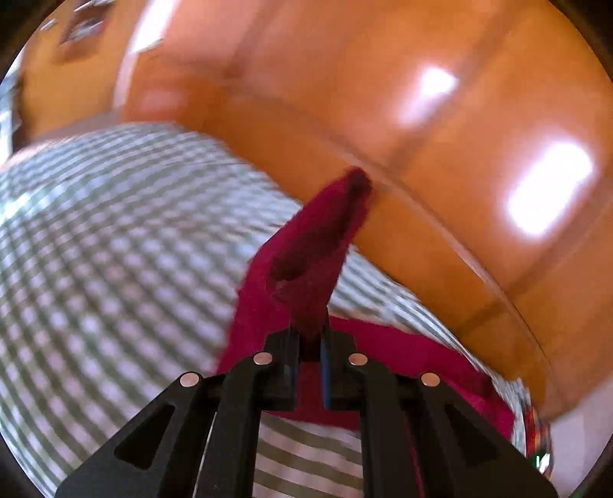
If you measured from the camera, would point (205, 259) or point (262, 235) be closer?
Point (205, 259).

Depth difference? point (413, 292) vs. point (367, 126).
~0.116 m.

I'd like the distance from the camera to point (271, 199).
~0.384 m.

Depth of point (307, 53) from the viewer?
~0.305 m.

